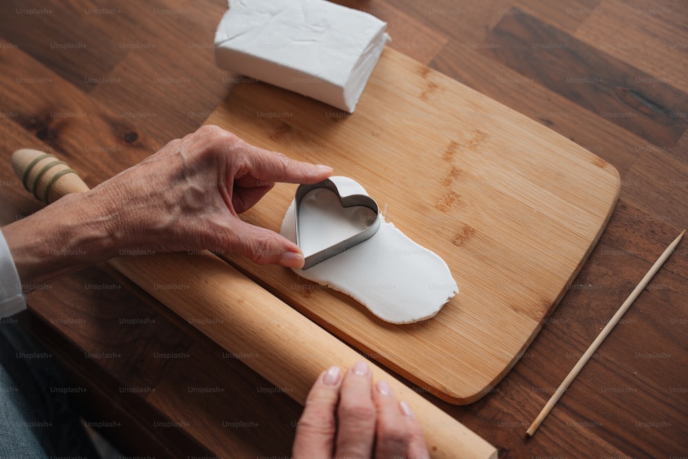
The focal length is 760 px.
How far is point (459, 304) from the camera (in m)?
0.558
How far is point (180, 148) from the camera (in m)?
0.554
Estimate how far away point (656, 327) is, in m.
0.573
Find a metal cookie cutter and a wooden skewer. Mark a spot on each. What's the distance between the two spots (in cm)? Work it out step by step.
Metal cookie cutter: at (344, 204), depth ≈ 57.1 cm
Wooden skewer: at (602, 335), depth ≈ 56.6 cm
Difference in the image plane ≈ 21.5 cm
Depth difference = 57.1 - 56.6 = 0.5 cm
Distance = √(difference in the image plane² + depth difference²) = √(21.5² + 0.5²) = 21.5 cm
